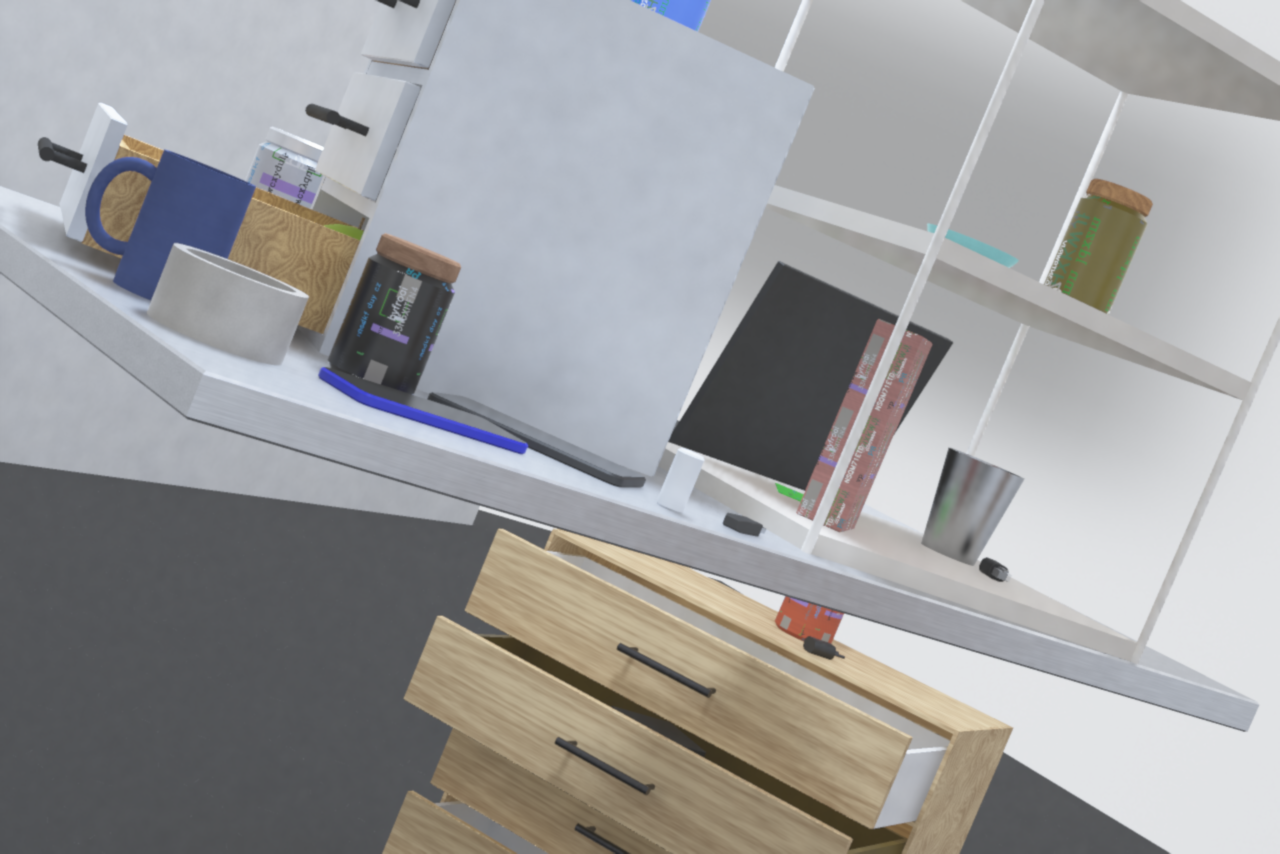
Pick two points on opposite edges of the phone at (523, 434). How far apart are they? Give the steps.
Actual span ≈ 16.7 cm
Edge pixels: (430, 393), (641, 486)
Apparent span = √((641 − 430)² + (486 − 393)²) = 231 px
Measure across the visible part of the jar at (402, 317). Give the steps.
Actual span ≈ 6.4 cm
Edge pixels: (352, 297), (438, 332)
Apparent span = √((438 − 352)² + (332 − 297)²) = 93 px
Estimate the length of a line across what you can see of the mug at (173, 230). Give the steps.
Actual span ≈ 10.4 cm
Edge pixels: (87, 196), (229, 253)
Apparent span = √((229 − 87)² + (253 − 196)²) = 153 px
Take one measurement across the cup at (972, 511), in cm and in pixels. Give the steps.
Actual span ≈ 6.0 cm
Edge pixels: (935, 496), (998, 522)
Apparent span = √((998 − 935)² + (522 − 496)²) = 68 px
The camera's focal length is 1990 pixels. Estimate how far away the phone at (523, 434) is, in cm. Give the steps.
Depth = focal length × actual span ÷ apparent span = 1990 × 16.7 ÷ 231 = 143.9 cm
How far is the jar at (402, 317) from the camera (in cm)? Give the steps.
Depth = focal length × actual span ÷ apparent span = 1990 × 6.4 ÷ 93 = 136.9 cm
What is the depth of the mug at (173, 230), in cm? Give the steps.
Depth = focal length × actual span ÷ apparent span = 1990 × 10.4 ÷ 153 = 135.3 cm
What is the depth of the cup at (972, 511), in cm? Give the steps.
Depth = focal length × actual span ÷ apparent span = 1990 × 6.0 ÷ 68 = 175.6 cm
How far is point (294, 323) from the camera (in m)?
1.30
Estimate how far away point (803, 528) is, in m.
1.50
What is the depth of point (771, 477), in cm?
194.2
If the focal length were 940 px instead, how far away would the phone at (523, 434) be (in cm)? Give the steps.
Depth = focal length × actual span ÷ apparent span = 940 × 16.7 ÷ 231 = 68.0 cm
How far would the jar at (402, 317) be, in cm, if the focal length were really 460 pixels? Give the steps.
Depth = focal length × actual span ÷ apparent span = 460 × 6.4 ÷ 93 = 31.7 cm
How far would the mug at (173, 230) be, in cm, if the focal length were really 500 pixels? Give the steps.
Depth = focal length × actual span ÷ apparent span = 500 × 10.4 ÷ 153 = 34.0 cm
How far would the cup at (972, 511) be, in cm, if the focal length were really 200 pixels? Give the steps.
Depth = focal length × actual span ÷ apparent span = 200 × 6.0 ÷ 68 = 17.6 cm
